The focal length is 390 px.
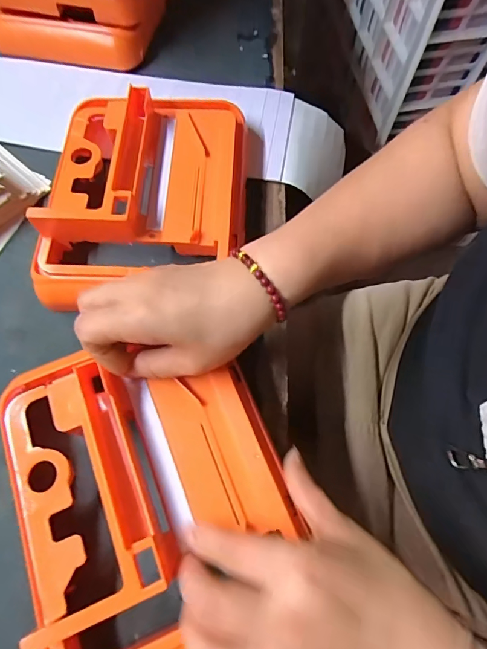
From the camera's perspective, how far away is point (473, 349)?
0.726 feet

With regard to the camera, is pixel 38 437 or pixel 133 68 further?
pixel 133 68

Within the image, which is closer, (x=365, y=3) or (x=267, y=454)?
(x=267, y=454)

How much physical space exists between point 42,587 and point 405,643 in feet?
0.671

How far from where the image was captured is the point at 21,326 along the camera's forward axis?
33.5 cm

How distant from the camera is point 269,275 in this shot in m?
0.238

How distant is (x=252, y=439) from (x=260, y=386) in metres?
0.062

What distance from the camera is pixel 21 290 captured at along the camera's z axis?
0.342m

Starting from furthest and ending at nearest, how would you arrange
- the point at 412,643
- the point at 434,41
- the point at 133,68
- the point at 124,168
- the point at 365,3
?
the point at 365,3
the point at 434,41
the point at 133,68
the point at 124,168
the point at 412,643

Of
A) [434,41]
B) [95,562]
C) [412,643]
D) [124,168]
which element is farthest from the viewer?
[434,41]

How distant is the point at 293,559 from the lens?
196 mm

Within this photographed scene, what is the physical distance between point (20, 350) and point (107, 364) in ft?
0.408

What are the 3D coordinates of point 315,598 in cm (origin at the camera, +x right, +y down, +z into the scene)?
(3.4, 12.8, 18.2)

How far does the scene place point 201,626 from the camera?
0.617 feet

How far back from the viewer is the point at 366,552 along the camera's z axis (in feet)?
0.692

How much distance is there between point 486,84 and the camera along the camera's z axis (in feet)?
0.753

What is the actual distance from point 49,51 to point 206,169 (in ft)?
0.857

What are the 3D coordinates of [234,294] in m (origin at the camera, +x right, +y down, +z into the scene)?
(-0.006, -0.018, 0.233)

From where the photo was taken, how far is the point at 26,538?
0.815 feet

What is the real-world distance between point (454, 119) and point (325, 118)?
0.738ft

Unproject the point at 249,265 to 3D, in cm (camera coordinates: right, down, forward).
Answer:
(0.4, -3.7, 24.2)

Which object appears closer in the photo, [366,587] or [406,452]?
[366,587]

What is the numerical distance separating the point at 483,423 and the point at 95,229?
29.8cm
